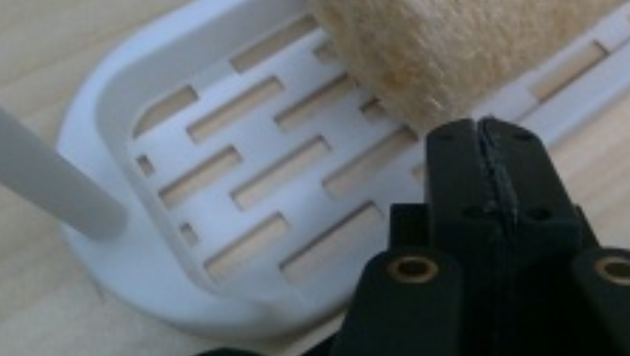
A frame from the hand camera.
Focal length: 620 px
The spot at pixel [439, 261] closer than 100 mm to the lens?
yes
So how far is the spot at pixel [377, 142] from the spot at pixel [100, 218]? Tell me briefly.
Looks like 53 mm.
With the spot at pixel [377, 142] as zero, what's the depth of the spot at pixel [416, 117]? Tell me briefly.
-33 mm, approximately.
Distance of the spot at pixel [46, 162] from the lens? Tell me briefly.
Around 92 mm.
